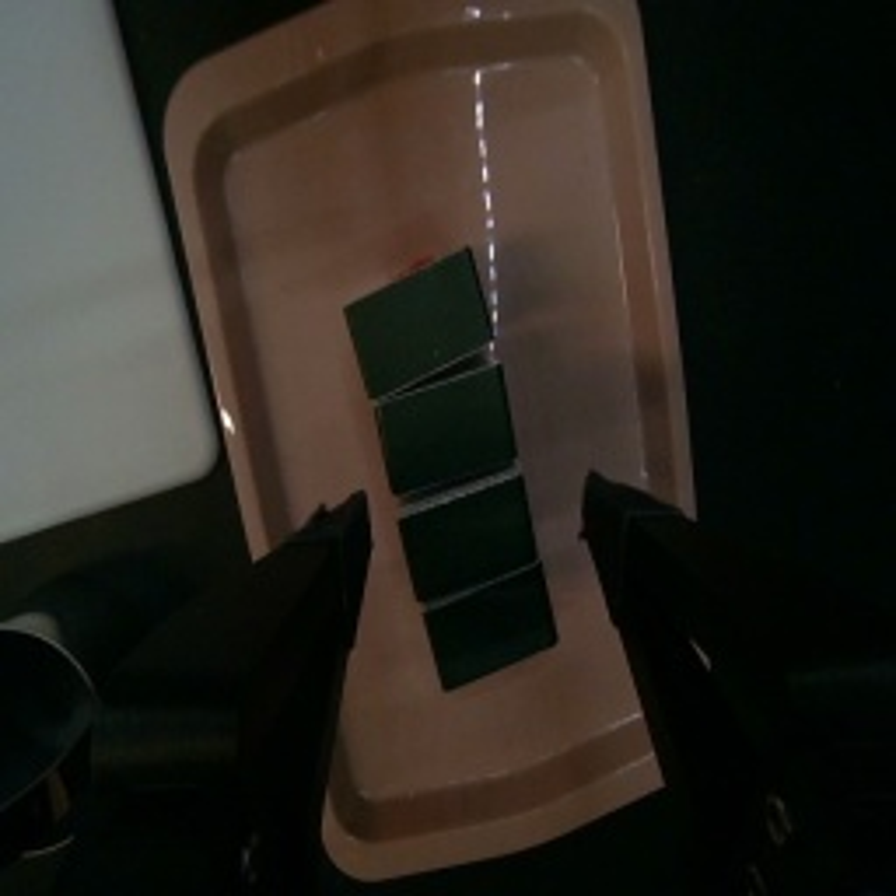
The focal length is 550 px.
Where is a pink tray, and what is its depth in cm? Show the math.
Pixel: (561, 211)
Edge pixels: (230, 456), (685, 402)
Size in pixels = √((685 - 230)² + (456 - 402)²) = 458 px
True size ≈ 16.3 cm
Depth = focal length × true size / size in pixels = 550 × 16.3 / 458 = 19.6 cm
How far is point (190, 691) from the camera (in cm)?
7.1
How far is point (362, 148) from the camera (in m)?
0.188
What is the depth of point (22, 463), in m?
0.189
